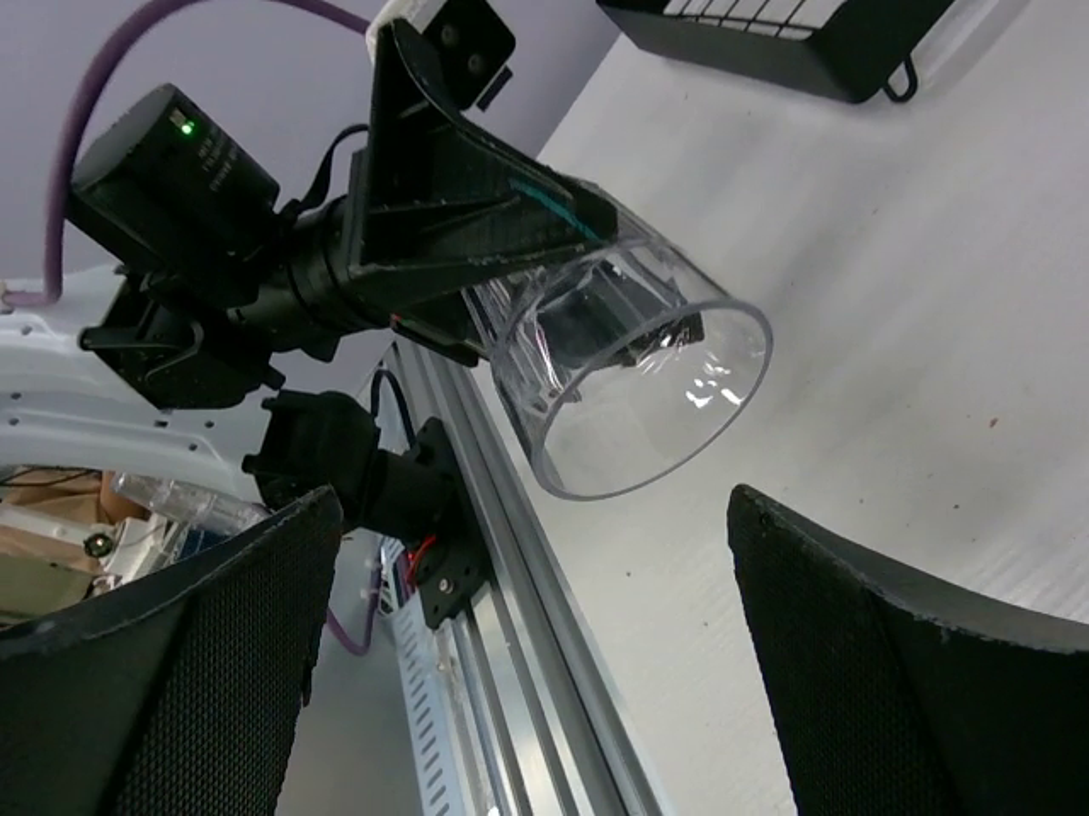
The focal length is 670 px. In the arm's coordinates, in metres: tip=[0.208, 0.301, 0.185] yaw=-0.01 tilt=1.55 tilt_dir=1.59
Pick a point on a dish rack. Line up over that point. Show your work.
Dish rack: pixel (838, 50)
Spot straight below the gripper: (889, 664)
Offset right in the image ~ 0.090 m, after correcting for the viewing angle (in raw pixels, the point is left of the landing spot)
Offset up in the image ~ 0.254 m
Image right, in the arm's axes = (cos(yaw), sin(yaw)) = (cos(-0.01), sin(-0.01)) = (1.000, -0.010)
Image up, in the arm's axes = (-sin(yaw), cos(yaw)) = (0.010, 1.000)
Move = offset right * image right + offset up * image up = 0.090 * (1.000, -0.010) + 0.254 * (0.010, 1.000) = (0.093, 0.253) m
Target = tip + move = (0.208, 0.301) + (0.093, 0.253) = (0.301, 0.554) m
Length of the move = sqrt(0.093**2 + 0.253**2) = 0.270 m
Lined up before moving (within 0.02 m)? 0.270 >= 0.02, so no
